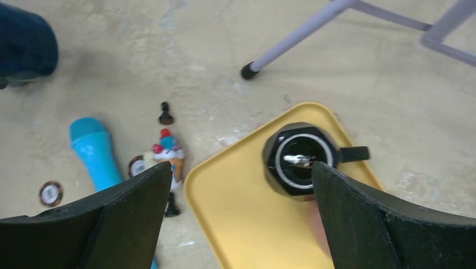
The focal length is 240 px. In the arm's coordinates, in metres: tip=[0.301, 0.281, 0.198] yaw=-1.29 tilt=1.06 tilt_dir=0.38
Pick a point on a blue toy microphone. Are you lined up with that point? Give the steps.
Blue toy microphone: at (96, 148)
Where the gripper would land if lowered straight down: (264, 189)
Gap right in the image: about -0.222 m
Gap up in the image: about 0.055 m
Image right, in the arm's axes = (cos(yaw), sin(yaw)) = (cos(-1.29), sin(-1.29)) = (0.277, -0.961)
Image up, in the arm's axes = (-sin(yaw), cos(yaw)) = (0.961, 0.277)
Move = gap right * image right + gap up * image up = -0.222 * (0.277, -0.961) + 0.055 * (0.961, 0.277) = (-0.009, 0.229) m
Goal = tip + move = (0.301, 0.281) + (-0.009, 0.229) = (0.292, 0.510) m
Distance to move = sqrt((-0.009)^2 + 0.229^2) = 0.229 m
Lined up (within 0.02 m)? 0.229 >= 0.02, so no
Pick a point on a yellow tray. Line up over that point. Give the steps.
Yellow tray: at (236, 225)
Where the gripper would land if lowered straight down: (264, 189)
Gap right in the image: about -0.039 m
Gap up in the image: about -0.045 m
Image right, in the arm's axes = (cos(yaw), sin(yaw)) = (cos(-1.29), sin(-1.29)) = (0.277, -0.961)
Image up, in the arm's axes = (-sin(yaw), cos(yaw)) = (0.961, 0.277)
Move = gap right * image right + gap up * image up = -0.039 * (0.277, -0.961) + (-0.045) * (0.961, 0.277) = (-0.054, 0.025) m
Goal = tip + move = (0.301, 0.281) + (-0.054, 0.025) = (0.247, 0.306) m
Distance to move = sqrt((-0.054)^2 + 0.025^2) = 0.060 m
Lined up before the move (within 0.02 m)? 0.060 >= 0.02, so no
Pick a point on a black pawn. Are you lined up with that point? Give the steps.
Black pawn: at (165, 115)
Where the gripper would land if lowered straight down: (264, 189)
Gap right in the image: about -0.135 m
Gap up in the image: about 0.102 m
Image right, in the arm's axes = (cos(yaw), sin(yaw)) = (cos(-1.29), sin(-1.29)) = (0.277, -0.961)
Image up, in the arm's axes = (-sin(yaw), cos(yaw)) = (0.961, 0.277)
Move = gap right * image right + gap up * image up = -0.135 * (0.277, -0.961) + 0.102 * (0.961, 0.277) = (0.061, 0.158) m
Goal = tip + move = (0.301, 0.281) + (0.061, 0.158) = (0.362, 0.439) m
Distance to move = sqrt(0.061^2 + 0.158^2) = 0.169 m
Lined up (within 0.02 m)? 0.169 >= 0.02, so no
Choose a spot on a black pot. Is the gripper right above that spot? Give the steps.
Black pot: at (297, 157)
Where the gripper would land if lowered straight down: (264, 189)
Gap right in the image: about 0.039 m
Gap up in the image: about 0.023 m
Image right, in the arm's axes = (cos(yaw), sin(yaw)) = (cos(-1.29), sin(-1.29)) = (0.277, -0.961)
Image up, in the arm's axes = (-sin(yaw), cos(yaw)) = (0.961, 0.277)
Move = gap right * image right + gap up * image up = 0.039 * (0.277, -0.961) + 0.023 * (0.961, 0.277) = (0.033, -0.031) m
Goal = tip + move = (0.301, 0.281) + (0.033, -0.031) = (0.334, 0.250) m
Distance to move = sqrt(0.033^2 + (-0.031)^2) = 0.045 m
Lined up (within 0.02 m)? 0.045 >= 0.02, so no
